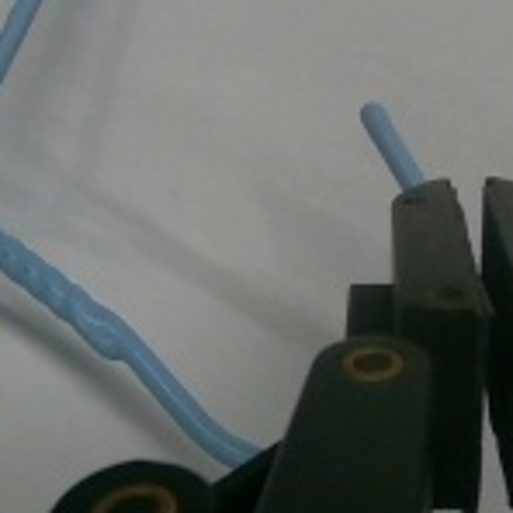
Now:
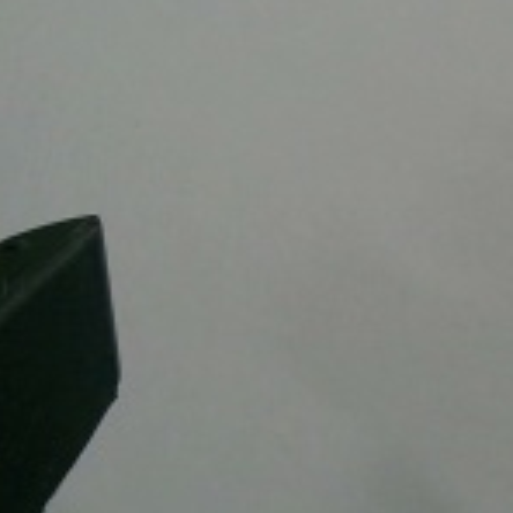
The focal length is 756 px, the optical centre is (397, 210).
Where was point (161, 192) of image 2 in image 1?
out of view
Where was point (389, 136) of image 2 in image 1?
out of view
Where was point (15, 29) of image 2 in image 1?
out of view
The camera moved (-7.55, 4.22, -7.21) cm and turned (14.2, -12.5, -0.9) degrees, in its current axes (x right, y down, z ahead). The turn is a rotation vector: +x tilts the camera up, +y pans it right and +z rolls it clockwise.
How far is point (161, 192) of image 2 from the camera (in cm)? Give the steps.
Same point in image 1: out of view, so can't triangulate
Depth ~ 26.5 cm
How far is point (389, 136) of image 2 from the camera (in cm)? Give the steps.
Same point in image 1: out of view, so can't triangulate
Depth ~ 26.4 cm
